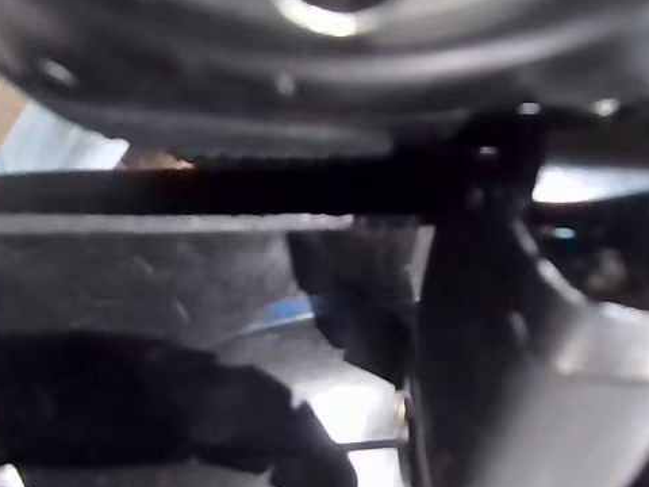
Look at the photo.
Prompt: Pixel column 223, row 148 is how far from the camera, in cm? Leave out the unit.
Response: 6.4

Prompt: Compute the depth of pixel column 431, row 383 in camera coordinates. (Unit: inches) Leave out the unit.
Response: 2.6

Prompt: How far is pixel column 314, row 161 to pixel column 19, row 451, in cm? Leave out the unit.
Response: 10.1

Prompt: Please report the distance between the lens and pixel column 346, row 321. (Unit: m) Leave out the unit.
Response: 0.094

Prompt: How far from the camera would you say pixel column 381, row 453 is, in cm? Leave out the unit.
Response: 11.4

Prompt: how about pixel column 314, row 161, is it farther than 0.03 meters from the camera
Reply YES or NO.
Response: YES

